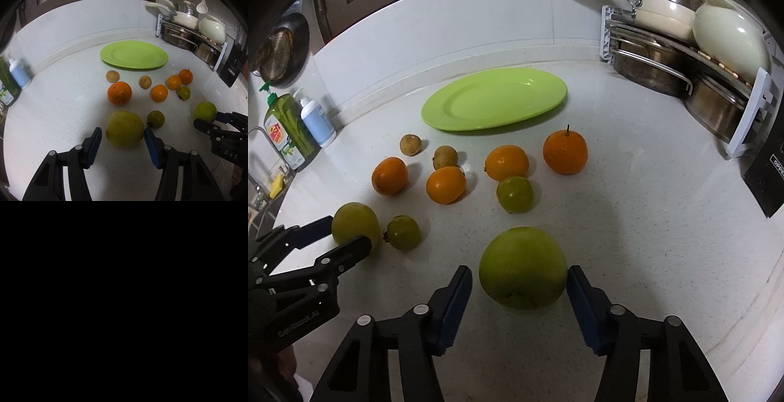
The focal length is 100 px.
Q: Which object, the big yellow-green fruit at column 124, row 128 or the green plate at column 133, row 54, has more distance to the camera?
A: That would be the green plate.
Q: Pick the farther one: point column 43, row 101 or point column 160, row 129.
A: The more distant is point column 43, row 101.
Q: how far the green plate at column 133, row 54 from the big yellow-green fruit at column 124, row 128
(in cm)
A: Approximately 27.1 centimetres.
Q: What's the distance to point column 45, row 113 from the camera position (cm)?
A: About 16.7 centimetres from the camera.
